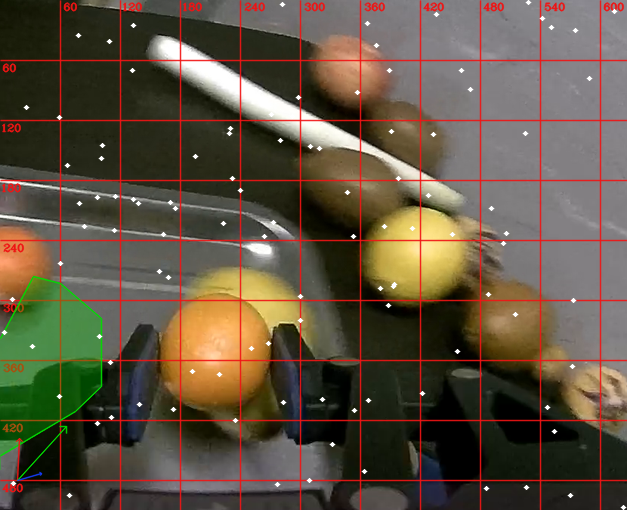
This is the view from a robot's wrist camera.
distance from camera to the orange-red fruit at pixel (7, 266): 20 cm
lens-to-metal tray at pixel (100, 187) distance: 26 cm
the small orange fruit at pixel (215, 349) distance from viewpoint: 15 cm
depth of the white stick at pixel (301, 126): 38 cm
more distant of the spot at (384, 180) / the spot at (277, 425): the spot at (384, 180)
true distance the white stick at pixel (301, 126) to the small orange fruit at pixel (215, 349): 26 cm
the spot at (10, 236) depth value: 20 cm
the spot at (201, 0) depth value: 70 cm
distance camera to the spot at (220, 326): 15 cm
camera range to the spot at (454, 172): 43 cm
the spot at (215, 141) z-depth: 35 cm
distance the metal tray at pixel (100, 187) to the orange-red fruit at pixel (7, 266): 8 cm
